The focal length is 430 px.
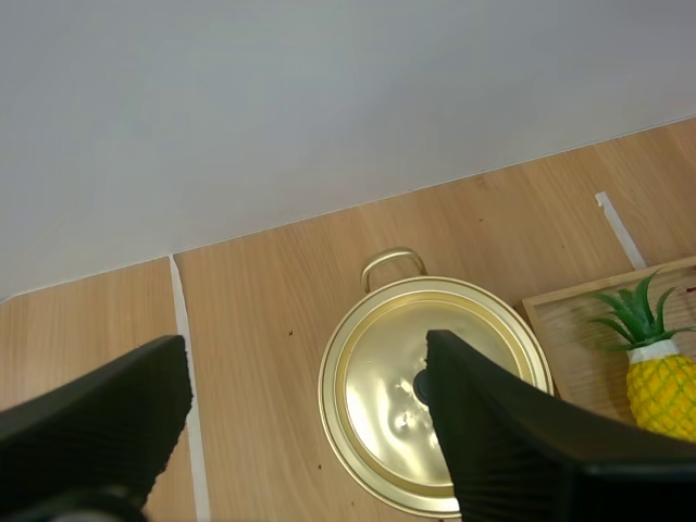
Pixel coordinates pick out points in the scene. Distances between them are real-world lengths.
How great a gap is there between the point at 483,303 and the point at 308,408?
0.183 m

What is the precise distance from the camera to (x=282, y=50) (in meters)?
0.259

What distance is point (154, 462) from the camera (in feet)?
0.318

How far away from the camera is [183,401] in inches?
4.50

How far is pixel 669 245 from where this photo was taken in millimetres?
412

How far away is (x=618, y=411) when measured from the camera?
0.353 meters

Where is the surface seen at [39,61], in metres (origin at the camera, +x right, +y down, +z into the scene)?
(-0.171, -0.108, 0.227)

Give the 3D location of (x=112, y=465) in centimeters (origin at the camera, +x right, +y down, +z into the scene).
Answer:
(-4.7, 4.0, 8.1)

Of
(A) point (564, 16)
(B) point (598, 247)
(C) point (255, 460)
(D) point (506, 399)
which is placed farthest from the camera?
(B) point (598, 247)

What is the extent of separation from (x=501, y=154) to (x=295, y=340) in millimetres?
282

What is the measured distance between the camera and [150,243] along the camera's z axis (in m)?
0.424

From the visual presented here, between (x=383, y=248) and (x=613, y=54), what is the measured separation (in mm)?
258

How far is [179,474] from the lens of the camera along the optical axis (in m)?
0.372

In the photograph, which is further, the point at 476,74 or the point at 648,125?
the point at 648,125

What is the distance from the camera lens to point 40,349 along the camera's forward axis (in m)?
0.427

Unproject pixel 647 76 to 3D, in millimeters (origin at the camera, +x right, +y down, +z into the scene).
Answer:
(263, -166, 378)

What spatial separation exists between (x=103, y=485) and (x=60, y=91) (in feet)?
0.833

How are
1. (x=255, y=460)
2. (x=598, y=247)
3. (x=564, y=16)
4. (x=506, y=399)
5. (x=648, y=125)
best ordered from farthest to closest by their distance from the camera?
(x=648, y=125) > (x=598, y=247) > (x=255, y=460) > (x=564, y=16) > (x=506, y=399)

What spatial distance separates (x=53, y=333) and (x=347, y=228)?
1.057 feet

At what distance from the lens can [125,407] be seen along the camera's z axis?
8.6 cm

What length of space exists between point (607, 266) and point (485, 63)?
0.235 metres

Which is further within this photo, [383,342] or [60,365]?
[60,365]
